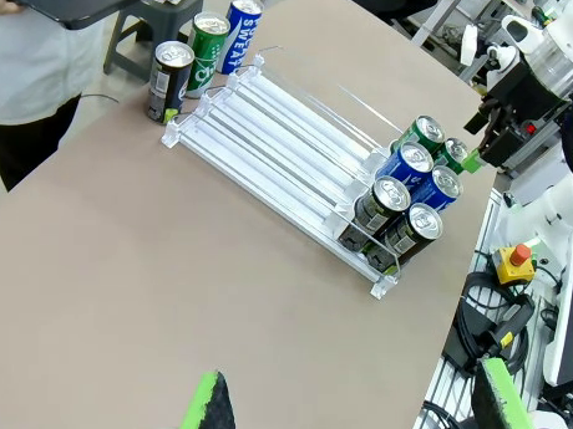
Q1. the depth at pixel (533,207)?
A. 50.6 cm B. 94.1 cm
A1. B.

Q2. How far off is pixel (211,97) from whoever took this picture?
A. 32.2 cm B. 69.3 cm C. 149.0 cm
A2. B.

Q3. Figure out whether pixel (506,185) or pixel (447,42) is nearer the camera.
A. pixel (506,185) B. pixel (447,42)
A3. A.

Q4. Distance to pixel (521,364) exceeds distance to pixel (424,389) by how much?
A. 15.7 cm B. 25.2 cm
A4. B.

